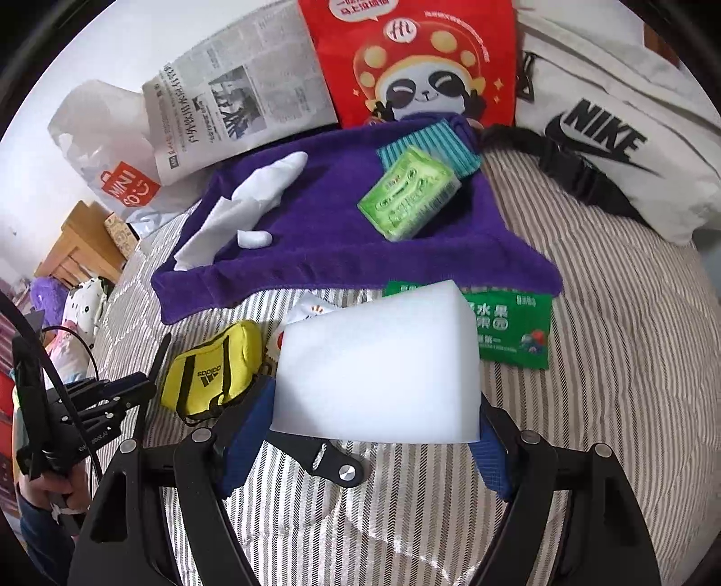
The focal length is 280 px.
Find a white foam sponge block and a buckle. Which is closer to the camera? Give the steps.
White foam sponge block: at (378, 360), depth ≈ 9.2 cm
Buckle: at (328, 459), depth ≈ 15.8 cm
Comparison: 9.2 < 15.8
Answer: white foam sponge block
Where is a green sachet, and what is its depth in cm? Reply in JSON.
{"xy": [514, 333], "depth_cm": 16.6}
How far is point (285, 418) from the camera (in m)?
0.096
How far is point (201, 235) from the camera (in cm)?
23.6
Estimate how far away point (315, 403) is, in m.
0.095
